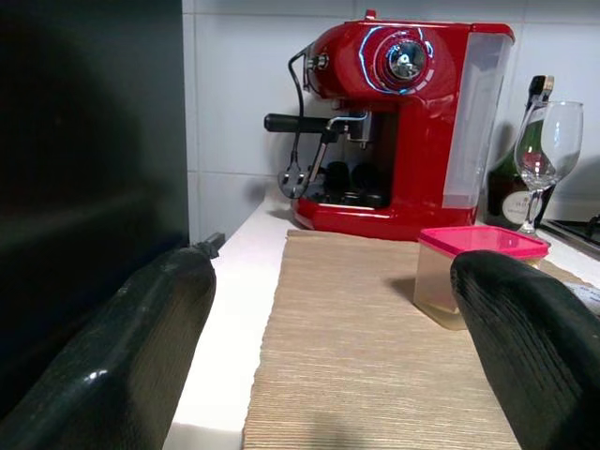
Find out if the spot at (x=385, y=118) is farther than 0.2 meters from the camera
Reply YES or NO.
YES.

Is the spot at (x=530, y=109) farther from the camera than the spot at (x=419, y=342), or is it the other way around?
spot at (x=530, y=109)

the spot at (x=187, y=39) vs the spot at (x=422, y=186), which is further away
spot at (x=187, y=39)

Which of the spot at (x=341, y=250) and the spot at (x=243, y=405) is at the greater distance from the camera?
spot at (x=341, y=250)

